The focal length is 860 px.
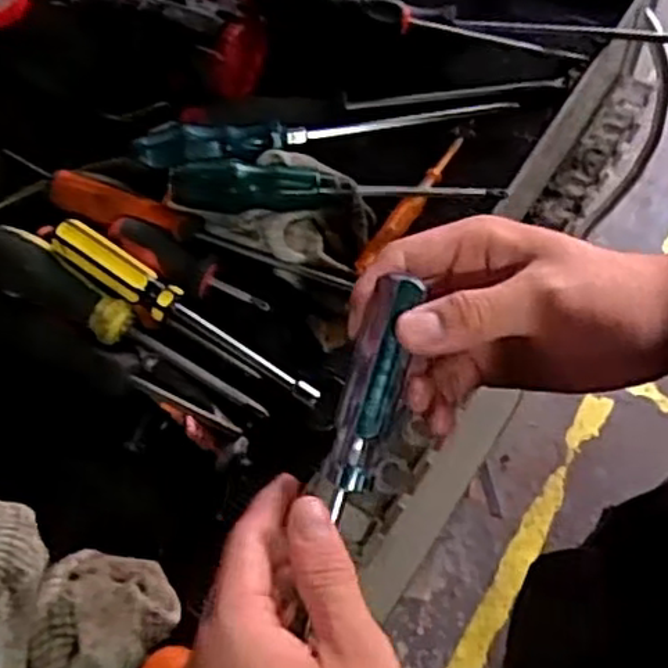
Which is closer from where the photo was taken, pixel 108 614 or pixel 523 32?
pixel 108 614

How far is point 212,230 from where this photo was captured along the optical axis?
52.8cm

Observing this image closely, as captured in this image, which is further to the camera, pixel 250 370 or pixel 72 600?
pixel 250 370

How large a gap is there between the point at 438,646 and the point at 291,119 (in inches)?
40.03

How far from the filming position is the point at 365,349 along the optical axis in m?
0.358

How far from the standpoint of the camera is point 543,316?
0.333 meters

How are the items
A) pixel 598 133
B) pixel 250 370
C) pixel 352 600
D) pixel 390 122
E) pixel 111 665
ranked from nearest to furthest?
pixel 352 600 → pixel 111 665 → pixel 250 370 → pixel 390 122 → pixel 598 133

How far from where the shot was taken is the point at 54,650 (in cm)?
41.9

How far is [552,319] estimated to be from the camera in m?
0.335

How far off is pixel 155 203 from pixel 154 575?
0.730 feet

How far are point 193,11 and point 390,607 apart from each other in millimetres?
1025

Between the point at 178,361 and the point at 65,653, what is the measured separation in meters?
0.161

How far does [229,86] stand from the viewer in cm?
57.0

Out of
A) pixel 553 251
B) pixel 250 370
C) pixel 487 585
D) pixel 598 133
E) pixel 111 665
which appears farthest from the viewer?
pixel 487 585

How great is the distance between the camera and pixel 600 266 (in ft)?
1.146

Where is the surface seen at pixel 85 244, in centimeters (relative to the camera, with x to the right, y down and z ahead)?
(-14.2, -5.1, 48.8)

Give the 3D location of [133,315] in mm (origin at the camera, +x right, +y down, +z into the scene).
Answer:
(-114, -11, 488)

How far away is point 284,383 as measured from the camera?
0.482 m

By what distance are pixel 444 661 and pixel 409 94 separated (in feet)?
3.339

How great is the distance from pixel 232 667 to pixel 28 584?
0.169 meters

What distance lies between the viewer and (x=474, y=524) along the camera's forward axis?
1432mm

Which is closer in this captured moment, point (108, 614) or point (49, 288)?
point (108, 614)

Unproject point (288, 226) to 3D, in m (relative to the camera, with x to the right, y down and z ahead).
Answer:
(-0.027, -0.064, 0.511)
